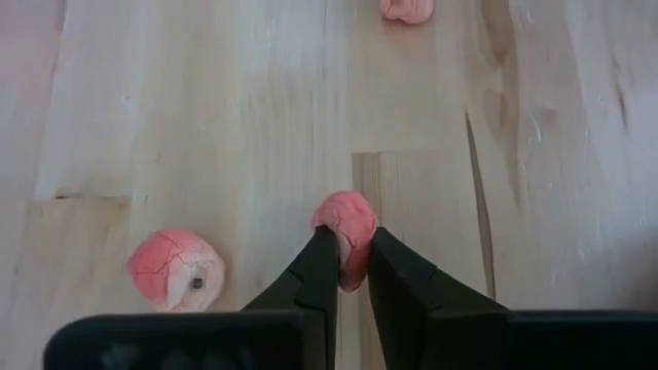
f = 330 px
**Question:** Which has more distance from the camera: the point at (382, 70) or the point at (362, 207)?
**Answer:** As for the point at (362, 207) and the point at (382, 70), the farther away is the point at (382, 70).

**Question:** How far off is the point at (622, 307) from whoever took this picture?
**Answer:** The distance between the camera and the point at (622, 307) comes out to 10.6 cm.

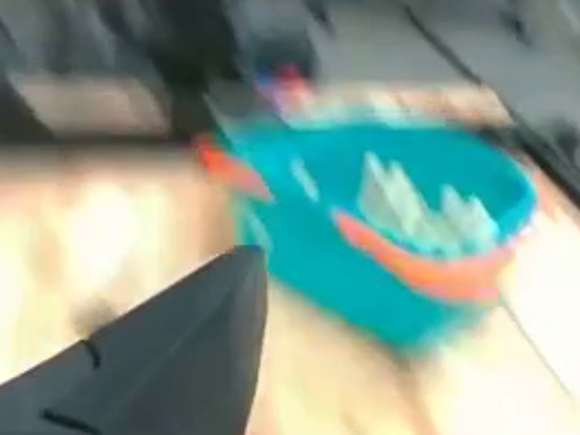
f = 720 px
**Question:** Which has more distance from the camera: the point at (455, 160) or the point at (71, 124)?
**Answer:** As for the point at (71, 124) and the point at (455, 160), the farther away is the point at (71, 124).

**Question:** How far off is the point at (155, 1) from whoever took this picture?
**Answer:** The distance between the camera and the point at (155, 1) comes out to 54.3 cm.

